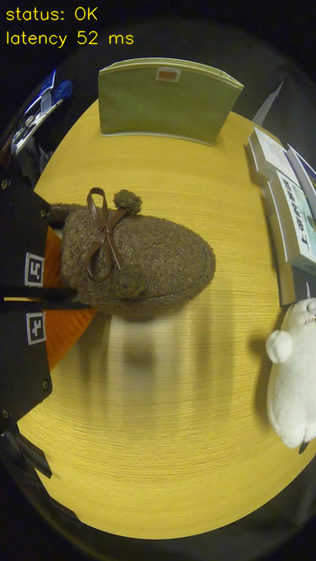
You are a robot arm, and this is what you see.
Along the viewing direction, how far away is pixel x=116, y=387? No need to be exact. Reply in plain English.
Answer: Somewhere near 0.17 metres.
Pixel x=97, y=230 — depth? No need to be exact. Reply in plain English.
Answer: I'd say 0.11 metres.
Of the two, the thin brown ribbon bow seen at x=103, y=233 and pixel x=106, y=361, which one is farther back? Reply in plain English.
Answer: That would be pixel x=106, y=361.
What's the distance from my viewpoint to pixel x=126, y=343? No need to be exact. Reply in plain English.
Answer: It's roughly 0.19 metres from the lens.
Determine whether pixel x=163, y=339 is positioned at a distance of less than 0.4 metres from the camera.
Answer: Yes.
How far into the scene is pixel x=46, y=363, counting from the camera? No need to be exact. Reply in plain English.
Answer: That's 0.07 metres.
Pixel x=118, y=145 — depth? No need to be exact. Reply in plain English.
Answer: About 0.29 metres.
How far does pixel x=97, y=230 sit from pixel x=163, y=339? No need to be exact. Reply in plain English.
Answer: Around 0.14 metres.
